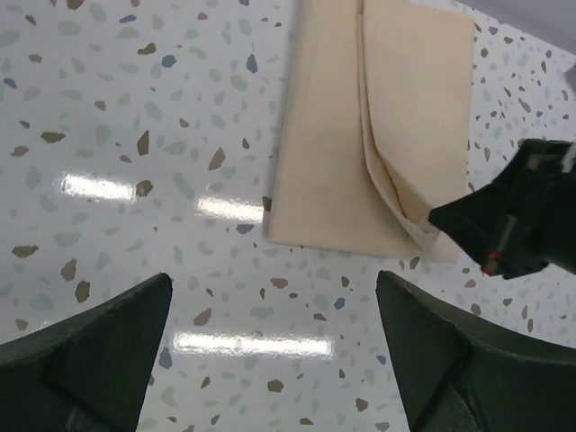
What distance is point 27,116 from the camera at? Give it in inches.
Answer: about 12.4 in
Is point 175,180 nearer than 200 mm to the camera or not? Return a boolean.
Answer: false
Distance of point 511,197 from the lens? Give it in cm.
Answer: about 25.1 cm
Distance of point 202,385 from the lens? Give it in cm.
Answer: about 36.0 cm
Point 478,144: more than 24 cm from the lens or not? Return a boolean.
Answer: true
